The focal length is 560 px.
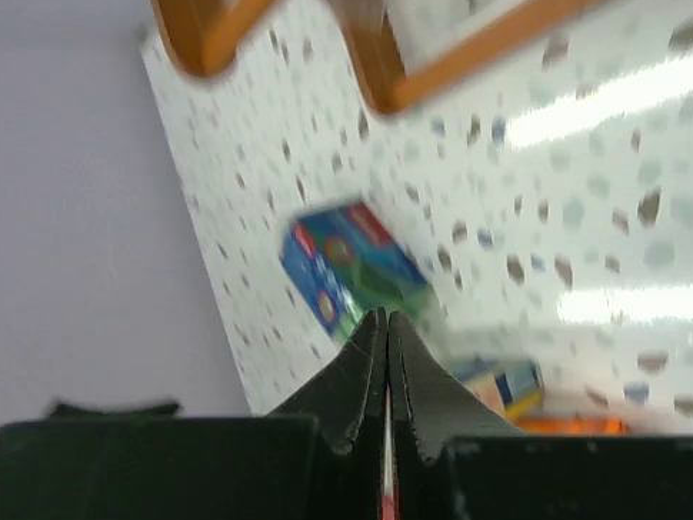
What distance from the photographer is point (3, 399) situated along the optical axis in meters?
0.791

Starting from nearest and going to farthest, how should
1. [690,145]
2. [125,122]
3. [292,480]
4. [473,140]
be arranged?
1. [292,480]
2. [690,145]
3. [473,140]
4. [125,122]

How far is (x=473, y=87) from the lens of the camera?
382mm

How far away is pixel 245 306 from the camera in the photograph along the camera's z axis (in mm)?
818

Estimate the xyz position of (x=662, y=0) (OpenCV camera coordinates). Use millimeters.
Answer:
(160, -132, 269)

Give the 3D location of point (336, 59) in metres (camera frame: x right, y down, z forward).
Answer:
(-0.008, -0.177, 0.496)

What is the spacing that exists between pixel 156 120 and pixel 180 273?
244 millimetres

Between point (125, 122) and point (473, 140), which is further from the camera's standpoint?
point (125, 122)

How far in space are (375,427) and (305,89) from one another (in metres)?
0.507

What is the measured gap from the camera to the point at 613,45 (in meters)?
0.295

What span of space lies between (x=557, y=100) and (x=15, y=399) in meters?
0.795

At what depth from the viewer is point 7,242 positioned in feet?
2.657

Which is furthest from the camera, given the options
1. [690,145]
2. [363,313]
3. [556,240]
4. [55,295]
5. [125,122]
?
[125,122]

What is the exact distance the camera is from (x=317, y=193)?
0.580m

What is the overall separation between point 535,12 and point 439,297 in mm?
241

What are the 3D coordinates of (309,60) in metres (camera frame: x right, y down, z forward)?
(-0.034, -0.187, 0.529)

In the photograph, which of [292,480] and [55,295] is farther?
[55,295]

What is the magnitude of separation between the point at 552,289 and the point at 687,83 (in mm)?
155

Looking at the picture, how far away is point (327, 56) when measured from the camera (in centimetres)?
50.4

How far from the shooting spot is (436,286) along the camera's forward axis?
47.1 centimetres

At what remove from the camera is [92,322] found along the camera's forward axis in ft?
2.805

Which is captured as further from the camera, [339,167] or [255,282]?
[255,282]

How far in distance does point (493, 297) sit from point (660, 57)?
20.3 centimetres
